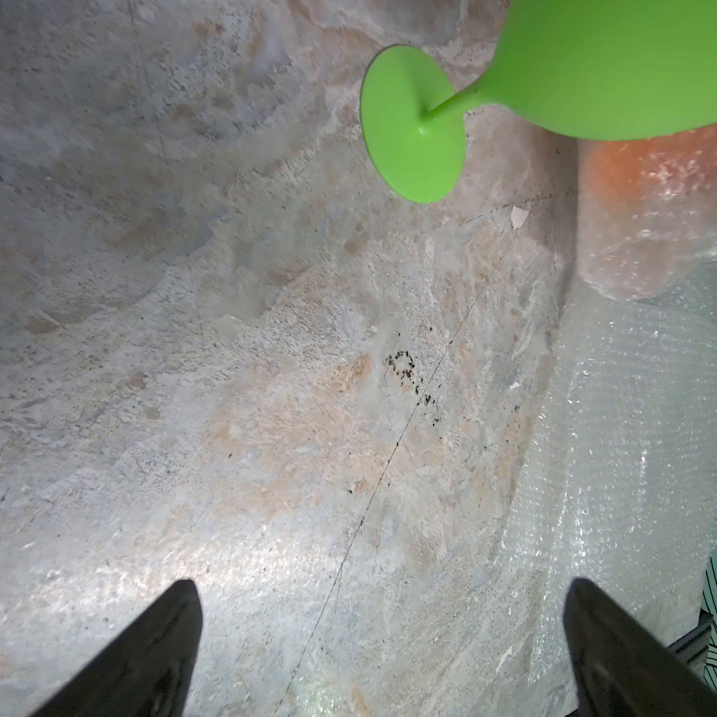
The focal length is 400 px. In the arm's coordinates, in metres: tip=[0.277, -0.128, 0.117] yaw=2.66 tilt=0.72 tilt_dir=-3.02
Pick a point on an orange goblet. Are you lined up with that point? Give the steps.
Orange goblet: pixel (646, 174)
Spot straight below the gripper: (242, 466)
Offset right in the image ≈ 0.219 m
Offset up in the image ≈ 0.144 m
Image right, in the arm's axes = (cos(yaw), sin(yaw)) = (cos(2.66), sin(2.66)) = (-0.886, 0.463)
Image up, in the arm's axes = (-sin(yaw), cos(yaw)) = (-0.463, -0.886)
Move = offset right · image right + offset up · image up = 0.219 · (-0.886, 0.463) + 0.144 · (-0.463, -0.886) = (-0.261, -0.026) m
Target = tip + move = (0.277, -0.128) + (-0.261, -0.026) = (0.016, -0.154) m
Length of the move = √((-0.261)² + (-0.026)²) = 0.262 m
Lined up (within 0.02 m)? 0.262 ≥ 0.02, so no
